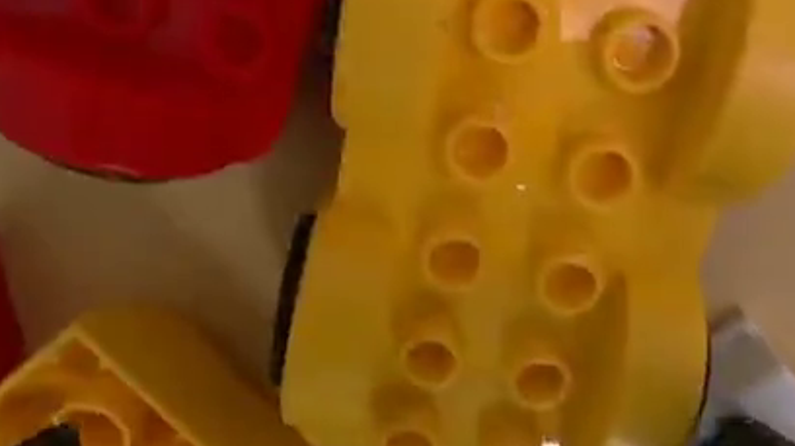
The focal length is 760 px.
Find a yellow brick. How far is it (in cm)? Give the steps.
Pixel: (595, 18)
Endpoints: (334, 113), (741, 196)
Apparent span = √((741 − 334)² + (196 − 113)²) = 415 px
True span ≈ 5.2 cm
Distance from the camera = focal length × true span / apparent span = 760 × 5.2 / 415 = 9.5 cm
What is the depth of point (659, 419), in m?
0.100
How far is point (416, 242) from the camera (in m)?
0.102
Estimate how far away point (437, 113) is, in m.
0.095
